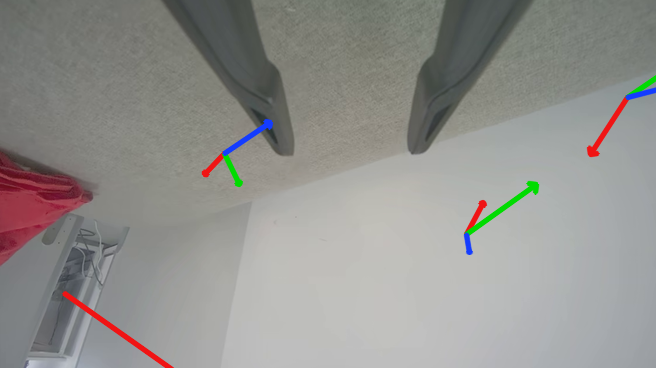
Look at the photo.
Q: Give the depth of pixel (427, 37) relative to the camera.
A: Depth: 178 millimeters.
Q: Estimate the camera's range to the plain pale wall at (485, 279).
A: About 358 millimeters.
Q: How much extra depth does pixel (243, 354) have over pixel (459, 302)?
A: By about 209 millimeters.
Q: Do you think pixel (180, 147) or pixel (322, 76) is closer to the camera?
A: It looks like pixel (322, 76) is nearer.
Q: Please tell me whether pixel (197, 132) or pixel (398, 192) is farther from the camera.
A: The farther one is pixel (398, 192).
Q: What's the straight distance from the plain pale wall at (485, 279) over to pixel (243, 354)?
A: approx 493 millimeters
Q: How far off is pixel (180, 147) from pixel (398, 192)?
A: About 345 millimeters.
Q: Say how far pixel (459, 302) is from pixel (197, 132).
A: The distance is about 374 millimeters.
